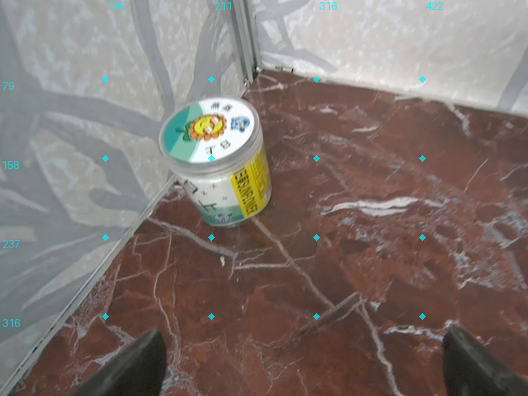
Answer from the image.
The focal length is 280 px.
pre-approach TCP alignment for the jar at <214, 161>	left by 6.7 centimetres and up by 0.7 centimetres
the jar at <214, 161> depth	21.3 centimetres
